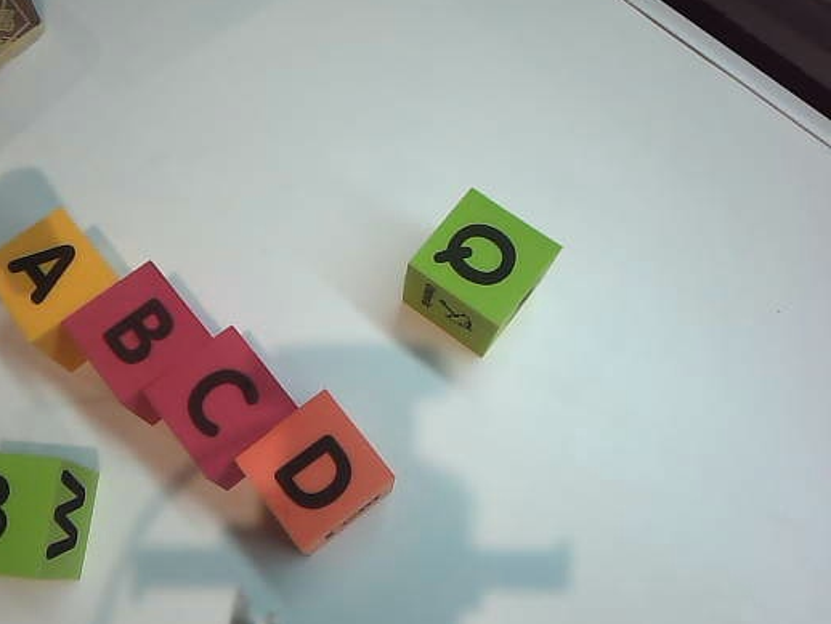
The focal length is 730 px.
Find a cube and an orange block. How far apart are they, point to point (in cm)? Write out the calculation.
Cube: pixel (483, 260), depth ≈ 33.8 cm
Orange block: pixel (315, 469), depth ≈ 31.5 cm
Difference in the image plane ≈ 12.1 cm
Depth difference = 33.8 - 31.5 = 2.3 cm
Total distance = √(difference in the image plane² + depth difference²) = √(12.1² + 2.3²) = 12.3 cm
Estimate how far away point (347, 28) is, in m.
0.437
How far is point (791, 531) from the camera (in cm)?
34.6
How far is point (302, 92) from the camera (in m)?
0.426
